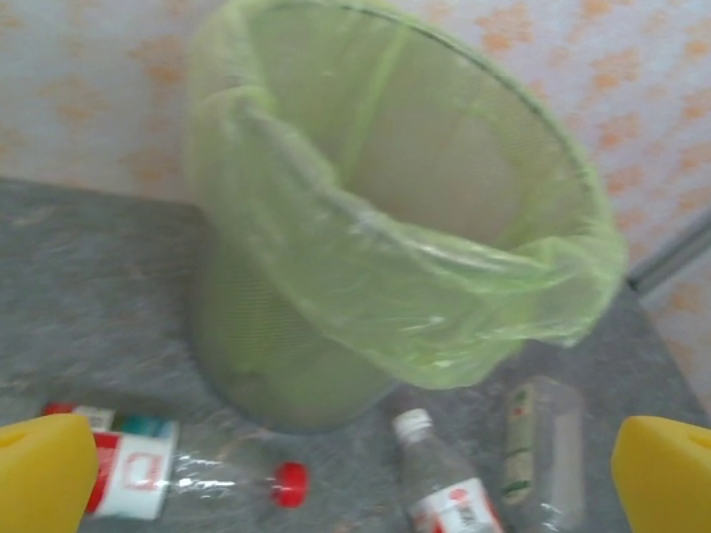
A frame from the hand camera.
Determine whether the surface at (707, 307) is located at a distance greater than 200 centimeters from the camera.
Nope.
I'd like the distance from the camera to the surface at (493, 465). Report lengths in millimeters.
527 millimeters.
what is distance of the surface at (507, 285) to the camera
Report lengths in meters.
0.257 meters.
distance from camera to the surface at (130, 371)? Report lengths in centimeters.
43.9 centimeters.
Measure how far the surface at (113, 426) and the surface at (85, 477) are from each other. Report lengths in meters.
0.297 meters.
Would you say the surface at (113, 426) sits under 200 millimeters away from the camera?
Nope.
